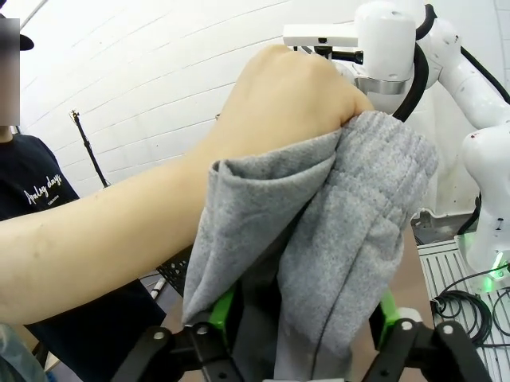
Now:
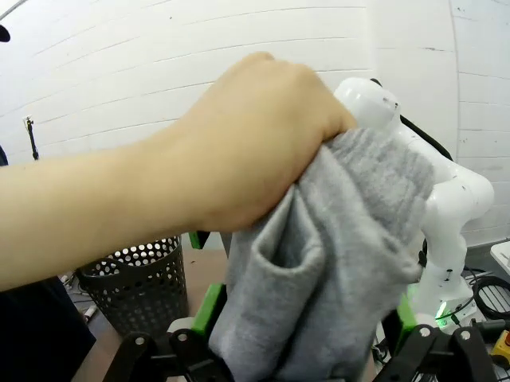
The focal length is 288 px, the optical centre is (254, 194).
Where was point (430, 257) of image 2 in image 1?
[484, 204]
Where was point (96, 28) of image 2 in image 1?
[124, 13]
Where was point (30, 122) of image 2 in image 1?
[76, 115]
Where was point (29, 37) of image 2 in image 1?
[57, 36]
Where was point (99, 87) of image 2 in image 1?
[138, 68]
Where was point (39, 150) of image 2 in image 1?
[89, 138]
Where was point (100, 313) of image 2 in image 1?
[169, 285]
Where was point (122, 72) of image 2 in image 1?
[159, 49]
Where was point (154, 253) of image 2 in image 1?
hidden
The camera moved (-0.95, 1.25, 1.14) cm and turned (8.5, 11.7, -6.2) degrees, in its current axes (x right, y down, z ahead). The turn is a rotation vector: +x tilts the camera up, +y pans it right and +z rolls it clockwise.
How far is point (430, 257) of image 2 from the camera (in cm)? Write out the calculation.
Match in image 1: (484, 204)
Lens distortion: too large to triangulate
Estimated depth ~ 58.9 cm
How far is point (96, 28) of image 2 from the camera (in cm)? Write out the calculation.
Match in image 1: (124, 13)
Lens distortion: too large to triangulate
Estimated depth ~ 160.5 cm
